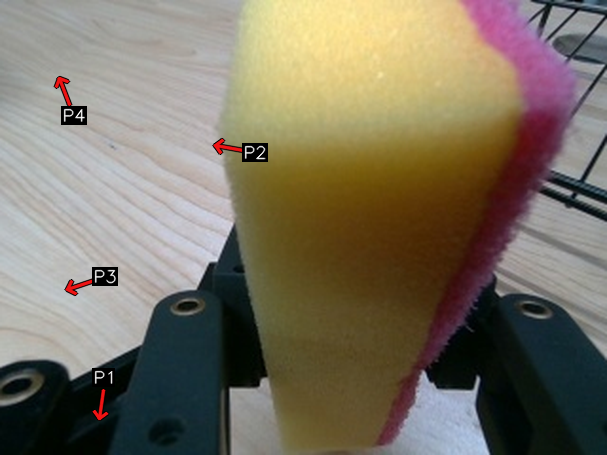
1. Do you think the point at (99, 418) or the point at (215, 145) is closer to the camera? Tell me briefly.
The nearer one is the point at (99, 418).
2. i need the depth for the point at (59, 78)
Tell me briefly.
Around 31 centimeters.
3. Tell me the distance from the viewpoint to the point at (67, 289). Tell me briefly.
18 centimeters.
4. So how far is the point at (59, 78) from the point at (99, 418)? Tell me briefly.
I'd say 33 centimeters.
